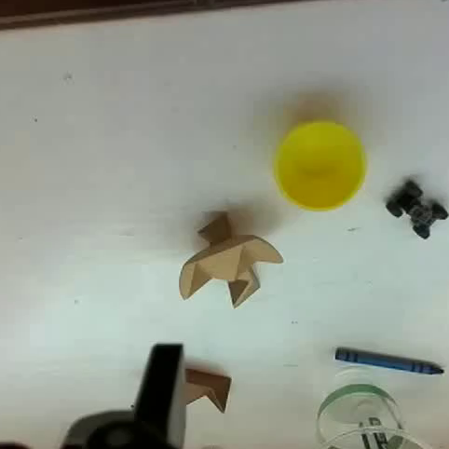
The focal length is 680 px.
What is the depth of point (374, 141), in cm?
46.7
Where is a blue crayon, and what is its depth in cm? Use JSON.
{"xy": [387, 362], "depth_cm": 53.1}
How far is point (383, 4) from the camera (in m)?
0.430
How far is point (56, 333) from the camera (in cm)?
53.9
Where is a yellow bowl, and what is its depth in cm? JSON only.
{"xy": [321, 165], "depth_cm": 45.4}
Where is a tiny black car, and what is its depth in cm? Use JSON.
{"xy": [418, 210], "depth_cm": 47.3}
